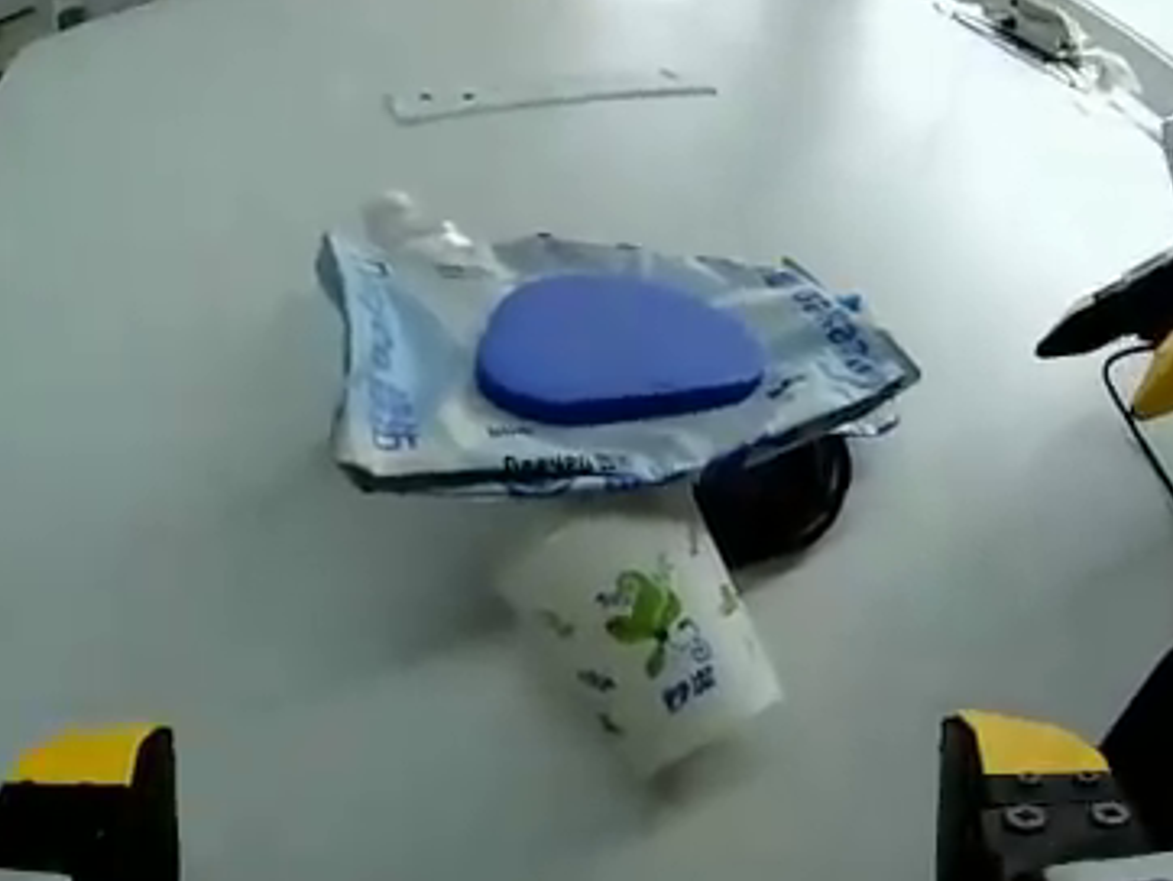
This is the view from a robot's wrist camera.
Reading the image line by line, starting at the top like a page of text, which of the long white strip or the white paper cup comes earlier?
the long white strip

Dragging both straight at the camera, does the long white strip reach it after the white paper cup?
yes

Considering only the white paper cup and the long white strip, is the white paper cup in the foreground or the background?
the foreground

